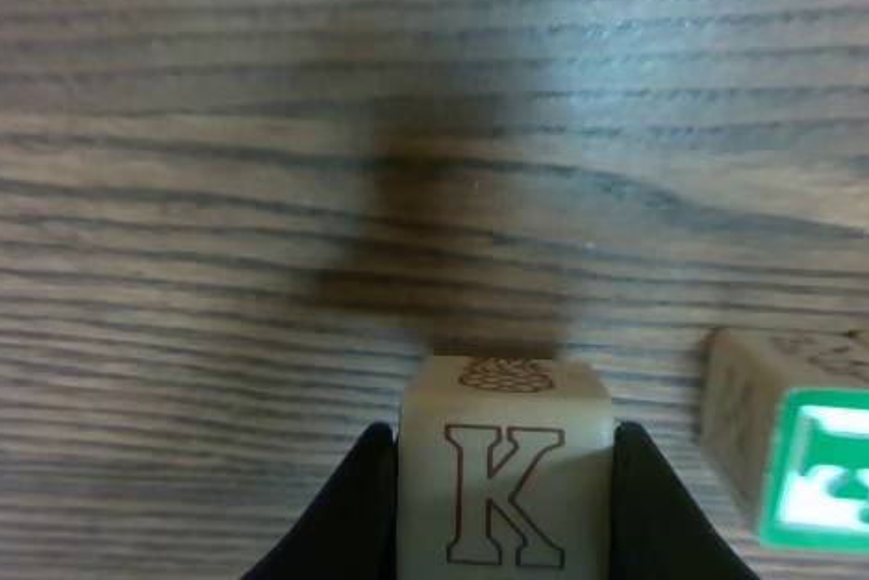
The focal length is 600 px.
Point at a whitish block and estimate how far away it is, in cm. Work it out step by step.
Position in the image: (506, 419)
Opposite edges: (400, 466), (611, 474)
Size in the image = √((611 − 400)² + (474 − 466)²) = 211 px
True size ≈ 3.0 cm
Distance from the camera = focal length × true size ÷ size in the image = 600 × 3.0 ÷ 211 = 8.5 cm
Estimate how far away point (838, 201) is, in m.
0.121
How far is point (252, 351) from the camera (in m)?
0.124
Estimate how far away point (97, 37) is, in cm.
11.1
